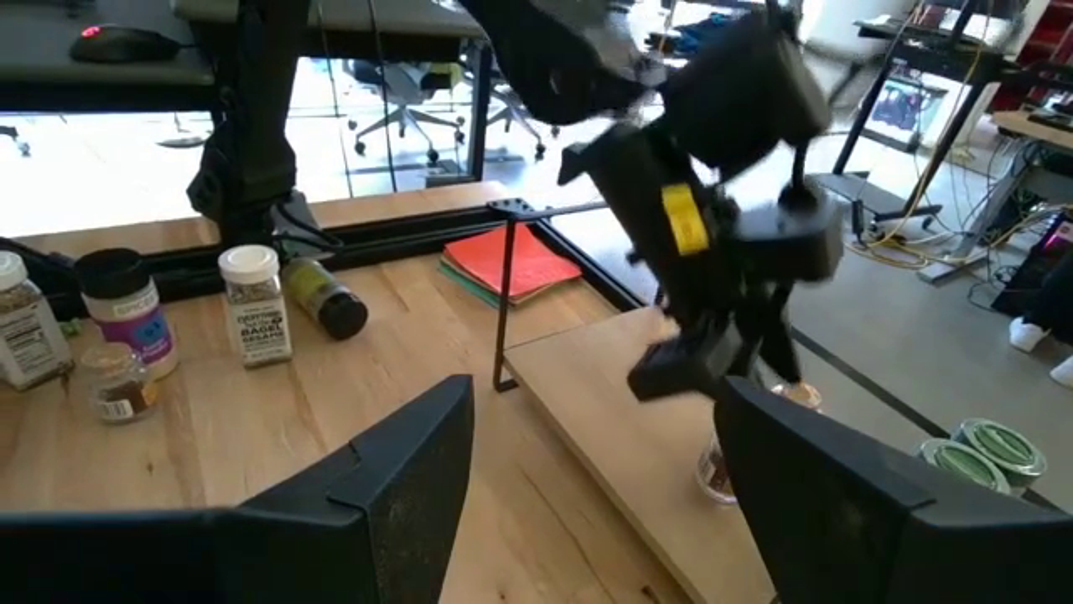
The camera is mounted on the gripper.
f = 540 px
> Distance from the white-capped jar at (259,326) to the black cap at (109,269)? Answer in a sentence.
It comes to 4.5 inches.
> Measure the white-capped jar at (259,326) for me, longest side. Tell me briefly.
4.3 inches, roughly.
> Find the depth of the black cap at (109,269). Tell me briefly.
Depth: 16.5 inches.
